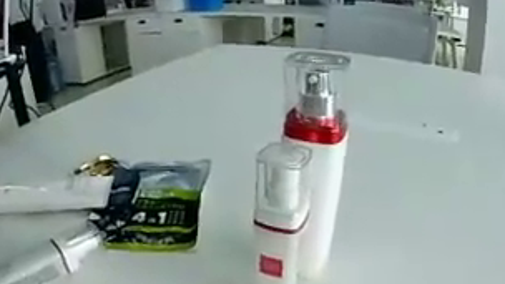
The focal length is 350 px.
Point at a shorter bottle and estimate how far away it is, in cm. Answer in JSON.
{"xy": [281, 201], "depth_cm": 18.4}
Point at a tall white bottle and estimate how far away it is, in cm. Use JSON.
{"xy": [314, 123], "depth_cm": 20.1}
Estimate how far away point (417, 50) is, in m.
0.997
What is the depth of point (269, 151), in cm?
19.0
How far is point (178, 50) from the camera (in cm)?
281.1
